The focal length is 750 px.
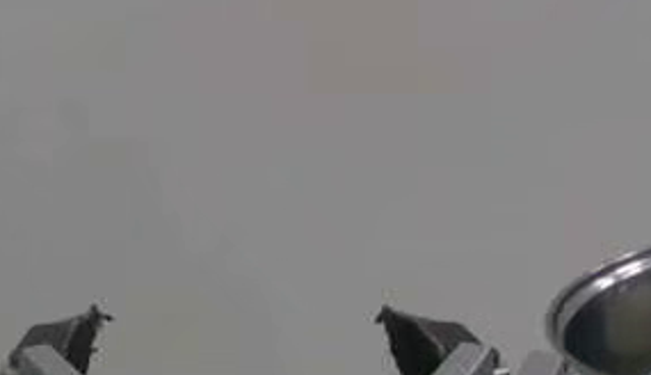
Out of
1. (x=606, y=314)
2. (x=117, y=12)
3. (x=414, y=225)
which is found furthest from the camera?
(x=414, y=225)

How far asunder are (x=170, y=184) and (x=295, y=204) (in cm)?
10.5

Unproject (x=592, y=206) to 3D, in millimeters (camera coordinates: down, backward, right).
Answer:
(15, -661, 215)

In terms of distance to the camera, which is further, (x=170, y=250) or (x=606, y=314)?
(x=170, y=250)

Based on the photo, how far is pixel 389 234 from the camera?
0.641 metres

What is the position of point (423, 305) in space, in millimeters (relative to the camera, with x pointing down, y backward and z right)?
(98, -656, 79)

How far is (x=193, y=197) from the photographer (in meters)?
0.614

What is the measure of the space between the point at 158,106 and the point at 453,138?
9.52 inches

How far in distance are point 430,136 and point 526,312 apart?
0.171 meters

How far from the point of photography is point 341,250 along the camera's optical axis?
25.11 inches

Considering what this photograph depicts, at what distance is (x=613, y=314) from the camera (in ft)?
1.443

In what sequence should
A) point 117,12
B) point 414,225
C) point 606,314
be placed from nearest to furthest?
point 606,314 < point 117,12 < point 414,225

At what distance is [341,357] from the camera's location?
2.139ft

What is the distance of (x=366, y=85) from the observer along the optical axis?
2.033 ft

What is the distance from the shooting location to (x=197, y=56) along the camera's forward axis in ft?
1.958

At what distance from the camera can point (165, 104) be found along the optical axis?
59.9 centimetres

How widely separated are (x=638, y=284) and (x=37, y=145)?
43.8 centimetres

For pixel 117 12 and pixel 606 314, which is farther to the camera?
pixel 117 12

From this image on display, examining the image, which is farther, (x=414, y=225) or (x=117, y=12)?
(x=414, y=225)

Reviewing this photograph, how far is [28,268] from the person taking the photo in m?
0.603

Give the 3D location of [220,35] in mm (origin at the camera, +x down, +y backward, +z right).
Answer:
(-122, -597, -86)

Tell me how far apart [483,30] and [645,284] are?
25.5 centimetres

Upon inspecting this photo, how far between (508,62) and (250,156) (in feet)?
0.726
